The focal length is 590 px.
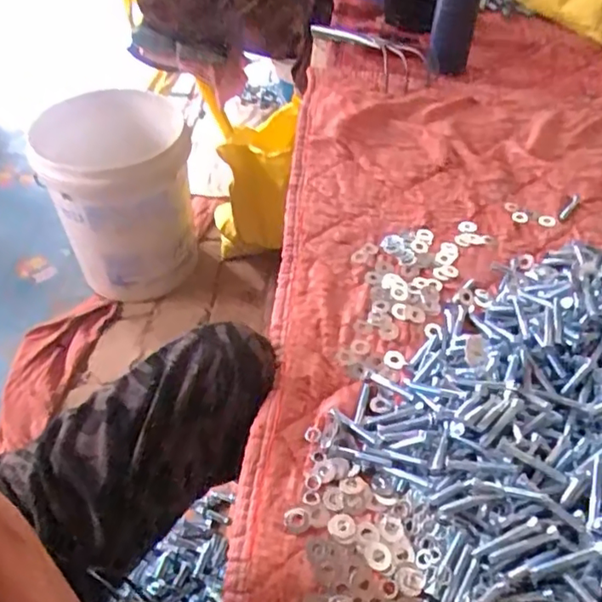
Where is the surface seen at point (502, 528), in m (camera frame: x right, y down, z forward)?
(0.160, 0.181, 0.472)

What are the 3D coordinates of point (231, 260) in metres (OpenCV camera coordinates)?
(-0.146, -0.085, 1.253)

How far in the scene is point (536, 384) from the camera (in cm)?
57.5

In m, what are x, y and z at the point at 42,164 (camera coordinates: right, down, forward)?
(-0.416, -0.219, 0.953)

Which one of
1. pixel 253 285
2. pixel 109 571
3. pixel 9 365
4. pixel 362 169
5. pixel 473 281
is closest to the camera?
pixel 109 571

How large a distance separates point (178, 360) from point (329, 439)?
157 mm

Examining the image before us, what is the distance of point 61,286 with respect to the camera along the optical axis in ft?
3.90

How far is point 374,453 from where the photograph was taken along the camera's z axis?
1.726 ft

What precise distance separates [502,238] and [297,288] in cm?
27.1

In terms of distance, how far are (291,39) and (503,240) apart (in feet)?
2.05

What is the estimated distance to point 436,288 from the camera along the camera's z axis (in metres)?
0.68

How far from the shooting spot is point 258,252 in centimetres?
120.3

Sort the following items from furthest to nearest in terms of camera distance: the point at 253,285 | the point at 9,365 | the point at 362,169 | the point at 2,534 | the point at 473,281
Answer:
the point at 253,285 → the point at 9,365 → the point at 362,169 → the point at 473,281 → the point at 2,534

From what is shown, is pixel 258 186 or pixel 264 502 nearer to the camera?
pixel 264 502

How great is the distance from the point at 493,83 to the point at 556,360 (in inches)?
20.04

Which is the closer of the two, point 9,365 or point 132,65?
point 9,365

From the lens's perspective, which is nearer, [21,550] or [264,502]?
[21,550]

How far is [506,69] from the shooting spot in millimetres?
931

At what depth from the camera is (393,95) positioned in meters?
0.90

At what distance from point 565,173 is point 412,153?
0.20m

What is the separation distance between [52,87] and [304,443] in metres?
1.24

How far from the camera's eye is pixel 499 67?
972 millimetres

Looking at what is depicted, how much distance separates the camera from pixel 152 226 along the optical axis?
1.00 m
